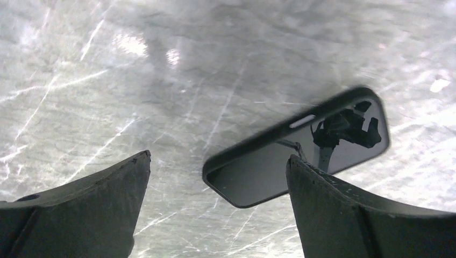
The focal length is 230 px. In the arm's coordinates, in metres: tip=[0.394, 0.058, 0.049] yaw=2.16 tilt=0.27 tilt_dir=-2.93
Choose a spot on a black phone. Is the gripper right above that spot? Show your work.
Black phone: pixel (336, 134)
Going straight down, the gripper lands at: (215, 124)
Offset right in the image ≈ 0.095 m
Offset up in the image ≈ -0.008 m
Image right, in the arm's axes = (cos(yaw), sin(yaw)) = (cos(2.16), sin(2.16)) = (-0.556, 0.831)
Image up, in the arm's axes = (-sin(yaw), cos(yaw)) = (-0.831, -0.556)
Move = offset right · image right + offset up · image up = 0.095 · (-0.556, 0.831) + (-0.008) · (-0.831, -0.556) = (-0.046, 0.083) m
Goal = tip + move = (0.394, 0.058) + (-0.046, 0.083) = (0.348, 0.141) m
Length of the move = √((-0.046)² + 0.083²) = 0.095 m
Lined up (within 0.02 m)? 0.095 ≥ 0.02, so no
